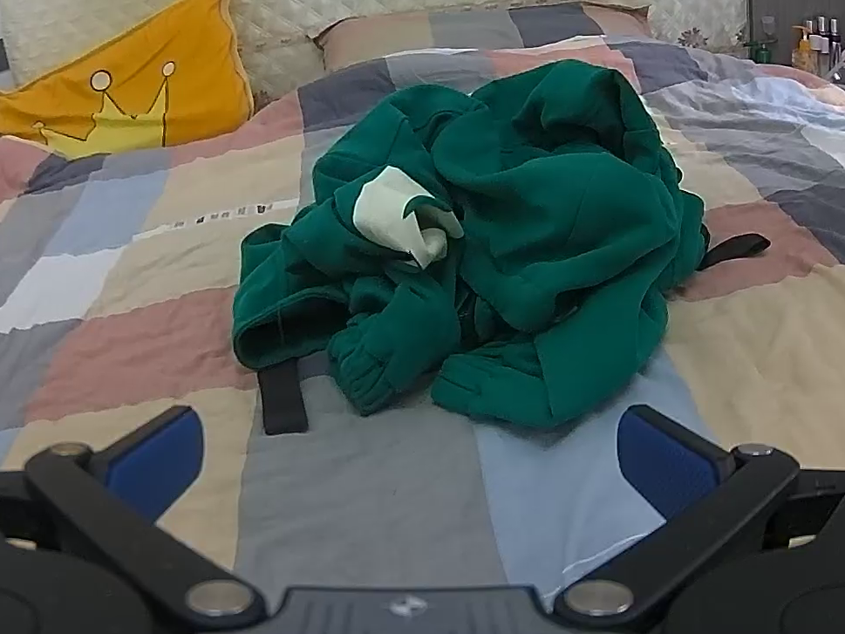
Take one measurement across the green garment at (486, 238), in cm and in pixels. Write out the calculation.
Actual span ≈ 30.1 cm
Edges: (292, 223), (702, 255)
Span in pixels = sqrt((702 - 292)^2 + (255 - 223)^2) = 411 px
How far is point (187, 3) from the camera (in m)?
1.216
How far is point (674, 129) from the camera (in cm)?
91.2
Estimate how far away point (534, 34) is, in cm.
119.2
